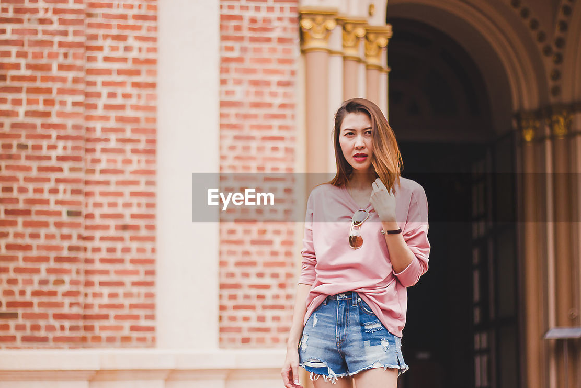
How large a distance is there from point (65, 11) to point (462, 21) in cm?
505

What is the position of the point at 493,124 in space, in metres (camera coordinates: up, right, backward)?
(0.87, 2.56, -9.89)

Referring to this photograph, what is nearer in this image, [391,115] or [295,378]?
[295,378]

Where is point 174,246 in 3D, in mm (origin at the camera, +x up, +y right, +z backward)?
(-388, -848, -5754)

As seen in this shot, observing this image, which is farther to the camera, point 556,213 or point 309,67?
point 556,213

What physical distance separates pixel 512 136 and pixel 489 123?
1.80 ft

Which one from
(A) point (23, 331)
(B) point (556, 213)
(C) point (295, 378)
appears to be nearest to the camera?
(C) point (295, 378)

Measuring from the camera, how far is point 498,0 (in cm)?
900

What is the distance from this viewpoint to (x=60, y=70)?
5.73m

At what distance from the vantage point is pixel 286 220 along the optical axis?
232 inches

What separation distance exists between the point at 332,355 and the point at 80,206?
11.2 feet

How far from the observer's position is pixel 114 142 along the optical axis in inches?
226

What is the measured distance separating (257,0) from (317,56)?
63cm

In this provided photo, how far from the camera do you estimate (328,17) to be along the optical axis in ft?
20.0

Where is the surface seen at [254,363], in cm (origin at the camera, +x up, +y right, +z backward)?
(-122, -26, -566)

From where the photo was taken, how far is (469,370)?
10079 mm

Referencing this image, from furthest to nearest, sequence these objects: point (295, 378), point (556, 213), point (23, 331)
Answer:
point (556, 213) → point (23, 331) → point (295, 378)

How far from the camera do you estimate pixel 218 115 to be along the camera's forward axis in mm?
5847

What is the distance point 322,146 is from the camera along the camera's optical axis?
5981mm

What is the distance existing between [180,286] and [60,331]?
0.89 meters

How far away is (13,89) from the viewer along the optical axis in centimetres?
569

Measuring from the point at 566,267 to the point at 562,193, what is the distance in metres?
0.83

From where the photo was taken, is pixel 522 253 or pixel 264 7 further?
pixel 522 253
